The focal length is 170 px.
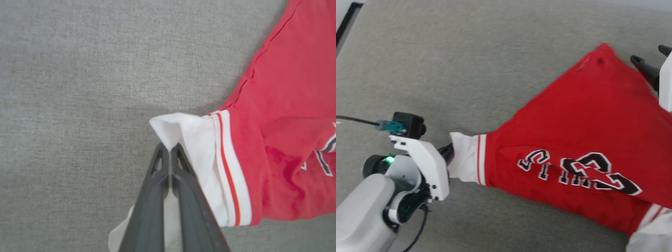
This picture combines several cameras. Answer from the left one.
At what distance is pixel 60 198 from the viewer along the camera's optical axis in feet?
0.39

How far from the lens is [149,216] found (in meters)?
0.06

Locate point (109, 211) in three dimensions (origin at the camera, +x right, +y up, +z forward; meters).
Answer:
(-0.043, -0.064, 0.125)

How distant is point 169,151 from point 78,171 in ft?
0.24

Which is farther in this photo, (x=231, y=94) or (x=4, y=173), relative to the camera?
(x=231, y=94)

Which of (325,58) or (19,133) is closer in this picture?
(19,133)

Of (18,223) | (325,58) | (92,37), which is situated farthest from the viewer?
(325,58)

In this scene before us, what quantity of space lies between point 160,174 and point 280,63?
17.0cm

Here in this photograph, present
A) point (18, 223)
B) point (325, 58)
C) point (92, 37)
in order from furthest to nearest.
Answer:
point (325, 58), point (92, 37), point (18, 223)

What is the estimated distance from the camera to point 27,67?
0.420 feet

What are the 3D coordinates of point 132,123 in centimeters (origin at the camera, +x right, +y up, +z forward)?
(-2.8, 0.2, 13.6)

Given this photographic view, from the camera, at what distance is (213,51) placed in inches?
6.33

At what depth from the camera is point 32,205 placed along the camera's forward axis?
0.376ft

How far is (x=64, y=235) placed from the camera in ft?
0.38

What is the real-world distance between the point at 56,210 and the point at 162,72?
0.433 ft

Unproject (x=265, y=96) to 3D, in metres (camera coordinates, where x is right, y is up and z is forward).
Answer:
(0.090, 0.027, 0.156)

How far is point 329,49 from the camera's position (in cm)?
18.7

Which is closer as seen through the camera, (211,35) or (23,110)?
(23,110)

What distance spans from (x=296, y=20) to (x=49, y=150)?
0.873 feet

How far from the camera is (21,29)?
0.437 ft

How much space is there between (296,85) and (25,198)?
0.25 meters

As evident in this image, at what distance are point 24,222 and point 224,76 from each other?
193 millimetres

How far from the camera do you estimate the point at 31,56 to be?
13.0cm
